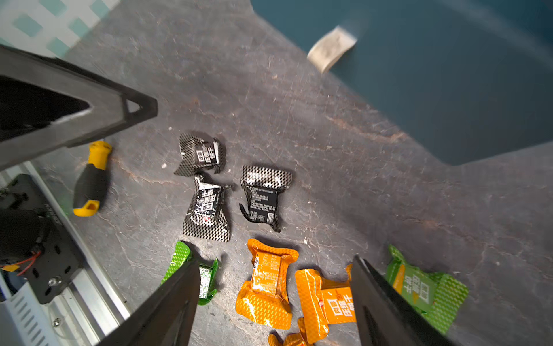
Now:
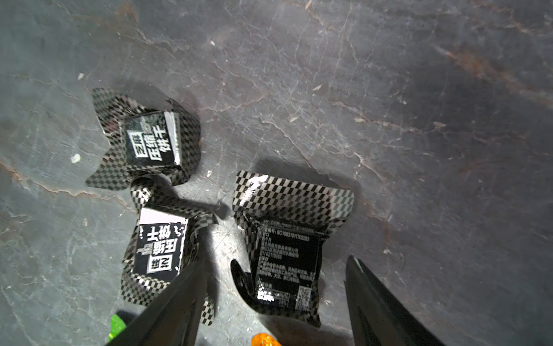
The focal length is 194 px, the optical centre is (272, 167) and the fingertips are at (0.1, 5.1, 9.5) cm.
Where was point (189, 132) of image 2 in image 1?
[222, 151]
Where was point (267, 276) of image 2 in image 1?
[254, 209]
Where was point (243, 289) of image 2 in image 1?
[244, 215]
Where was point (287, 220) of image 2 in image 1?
[264, 186]
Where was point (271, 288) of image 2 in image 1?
[256, 214]
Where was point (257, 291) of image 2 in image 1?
[250, 215]
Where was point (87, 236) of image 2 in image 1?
[166, 203]
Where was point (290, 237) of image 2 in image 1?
[264, 191]
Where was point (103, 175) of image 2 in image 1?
[181, 171]
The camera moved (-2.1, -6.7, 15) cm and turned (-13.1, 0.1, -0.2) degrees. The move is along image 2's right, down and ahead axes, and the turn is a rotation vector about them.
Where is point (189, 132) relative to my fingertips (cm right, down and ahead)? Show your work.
Same point in image 1: (222, 151)
Lens distortion: small
With the camera's turn undone = (222, 151) rotated by (13.1, -0.1, 0.2) degrees = (219, 104)
Parallax in x = 219 - 189 = 30 px
Pixels from centre = 219 - 272 = -53 px
Depth = (focal length * move right - pixels from centre * move ahead) / parallax = (194 * (-2.1) - (-53) * 15) / 30 = (-407.4 - (-795)) / 30 = 387.6 / 30 = 12.9 cm
Right of the camera = (x - centre x) * depth / focal length = (189 - 272) * 12.9 / 194 = -5.5 cm
Down from the camera = (y - centre y) * depth / focal length = (132 - 167) * 12.9 / 194 = -2.3 cm
Offset = (right, down, depth) - fingertips = (-5.5, -2.3, 12.9) - (0.1, 5.1, 9.5) = (-5.6, -7.4, 3.4) cm
Would closing now pinch that exact spot? no
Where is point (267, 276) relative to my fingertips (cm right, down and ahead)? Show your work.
Same point in image 1: (254, 209)
Lens distortion: small
With the camera's turn undone = (254, 209) rotated by (13.1, -0.1, 0.2) degrees = (254, 164)
Parallax in y = 164 - 276 = -112 px
Pixels from centre = 164 - 167 = -3 px
Depth = (focal length * move down - pixels from centre * move ahead) / parallax = (194 * (-6.7) - (-3) * 15) / (-112) = (-1299.8 - (-45)) / (-112) = -1254.8 / (-112) = 11.2 cm
Right of the camera: about -0.3 cm
Down from the camera: about 5.9 cm
Offset = (right, down, depth) - fingertips = (-0.3, 5.9, 11.2) - (0.1, 5.1, 9.5) = (-0.4, 0.8, 1.7) cm
Would closing now pinch that exact spot? maybe
